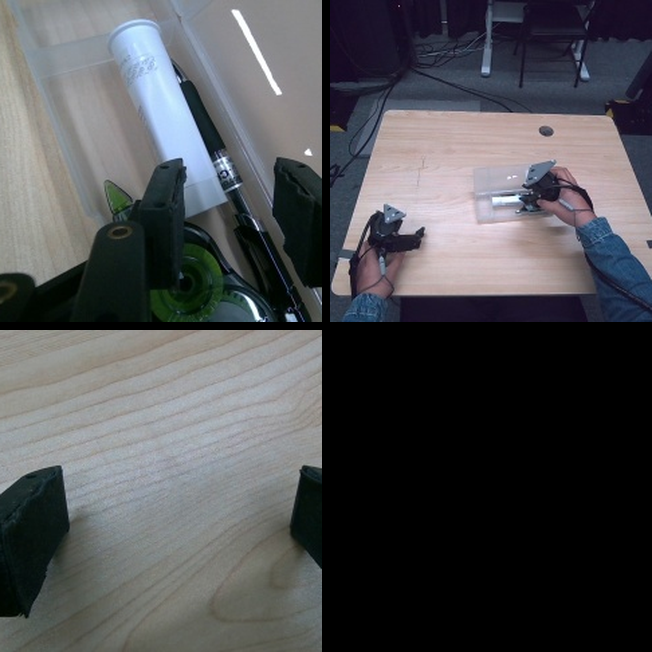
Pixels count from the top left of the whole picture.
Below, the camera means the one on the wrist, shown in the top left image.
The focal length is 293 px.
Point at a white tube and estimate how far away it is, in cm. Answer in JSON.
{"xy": [158, 114], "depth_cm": 12.3}
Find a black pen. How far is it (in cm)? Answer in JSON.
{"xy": [216, 155], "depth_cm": 13.7}
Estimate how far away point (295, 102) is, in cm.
16.9
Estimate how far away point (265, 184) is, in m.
0.150
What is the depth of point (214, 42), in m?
0.167
